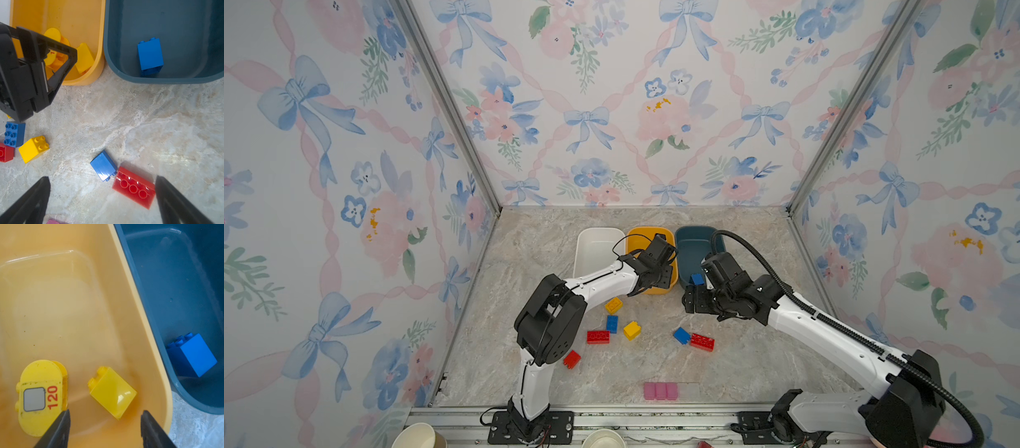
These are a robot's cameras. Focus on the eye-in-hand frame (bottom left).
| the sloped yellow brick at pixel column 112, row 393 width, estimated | 4.3 centimeters |
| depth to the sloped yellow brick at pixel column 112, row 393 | 13.5 centimeters |
